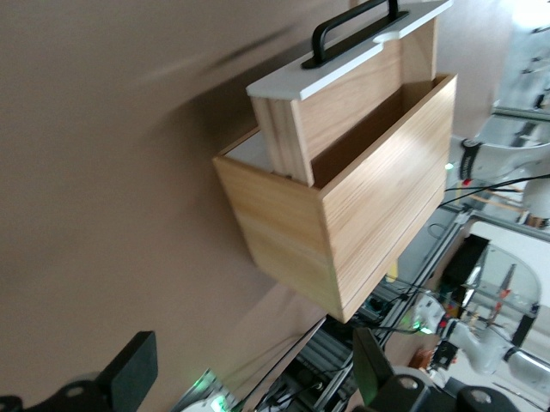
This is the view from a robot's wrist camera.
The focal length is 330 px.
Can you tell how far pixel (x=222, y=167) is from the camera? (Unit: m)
0.479 m.

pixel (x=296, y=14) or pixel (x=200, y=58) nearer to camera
Pixel (x=200, y=58).

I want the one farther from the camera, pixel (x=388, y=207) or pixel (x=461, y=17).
Pixel (x=461, y=17).

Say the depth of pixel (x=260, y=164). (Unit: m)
0.436 m.

